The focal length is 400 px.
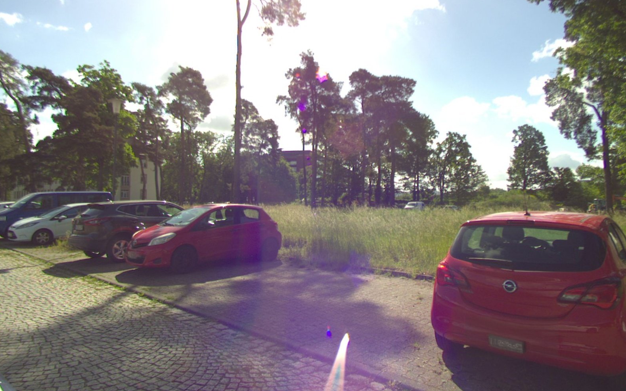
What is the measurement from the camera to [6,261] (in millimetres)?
11460

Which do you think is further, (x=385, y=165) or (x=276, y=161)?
(x=276, y=161)

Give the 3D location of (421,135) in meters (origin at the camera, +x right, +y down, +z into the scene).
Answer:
(14.45, -7.81, 52.52)

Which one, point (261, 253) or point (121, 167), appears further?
point (121, 167)

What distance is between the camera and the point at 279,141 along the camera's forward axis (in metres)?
76.5

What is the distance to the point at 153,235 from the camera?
8849 millimetres

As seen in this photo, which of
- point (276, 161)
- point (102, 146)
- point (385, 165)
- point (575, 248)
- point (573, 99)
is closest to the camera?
point (575, 248)

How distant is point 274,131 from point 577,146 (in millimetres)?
50063

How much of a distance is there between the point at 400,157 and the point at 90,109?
142ft

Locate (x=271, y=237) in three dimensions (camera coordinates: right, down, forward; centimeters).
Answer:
(-108, 107, 1044)

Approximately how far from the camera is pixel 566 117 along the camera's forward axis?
41989mm

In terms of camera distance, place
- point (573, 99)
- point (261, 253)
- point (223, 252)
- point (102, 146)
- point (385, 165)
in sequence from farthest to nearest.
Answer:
point (385, 165)
point (573, 99)
point (102, 146)
point (261, 253)
point (223, 252)

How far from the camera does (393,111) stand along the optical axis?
51.8 m

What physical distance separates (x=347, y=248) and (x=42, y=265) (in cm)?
824

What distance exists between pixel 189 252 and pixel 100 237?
2.70 m

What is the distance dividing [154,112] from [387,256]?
222ft

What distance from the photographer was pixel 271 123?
79.5m

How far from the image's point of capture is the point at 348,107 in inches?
2072

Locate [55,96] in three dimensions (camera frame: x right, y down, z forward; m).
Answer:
(-24.62, -9.24, 37.21)

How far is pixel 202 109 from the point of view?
46543 mm

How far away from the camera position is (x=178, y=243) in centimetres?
850

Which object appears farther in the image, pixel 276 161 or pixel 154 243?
pixel 276 161

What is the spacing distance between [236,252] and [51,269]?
487 centimetres
